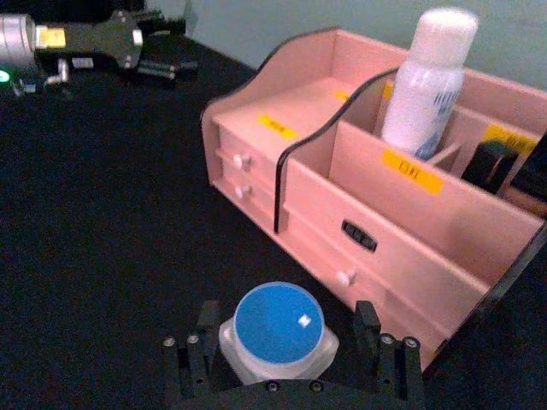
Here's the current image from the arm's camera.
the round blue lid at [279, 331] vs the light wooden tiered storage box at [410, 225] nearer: round blue lid
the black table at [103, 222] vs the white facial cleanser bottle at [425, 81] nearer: white facial cleanser bottle
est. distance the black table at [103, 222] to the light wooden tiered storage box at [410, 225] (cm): 29
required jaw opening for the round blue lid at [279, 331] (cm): 5
